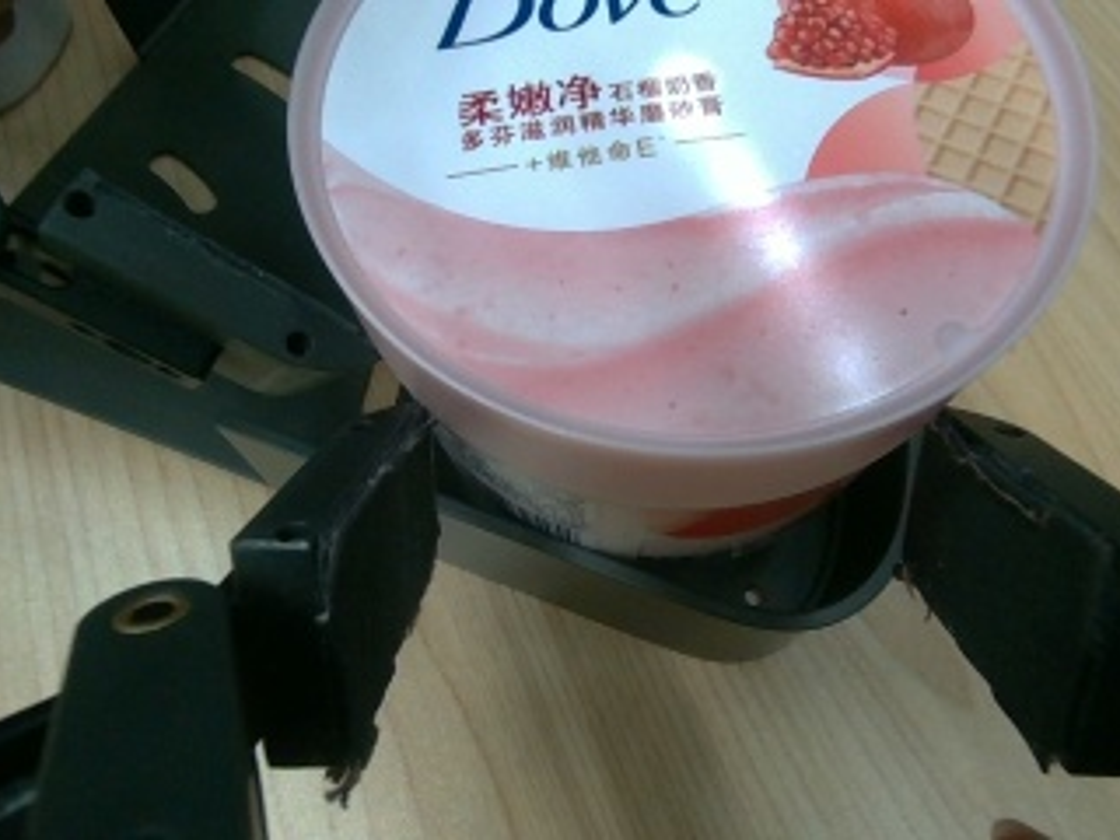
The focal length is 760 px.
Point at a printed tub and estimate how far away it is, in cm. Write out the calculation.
Pixel: (698, 218)
Opposite edges: (341, 278), (1062, 278)
Apparent size = 1062 − 341 = 721 px
True size ≈ 8.1 cm
Depth = focal length × true size ÷ apparent size = 760 × 8.1 ÷ 721 = 8.5 cm
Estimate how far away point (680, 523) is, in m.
0.107
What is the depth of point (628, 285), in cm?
8.6
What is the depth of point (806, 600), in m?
0.161
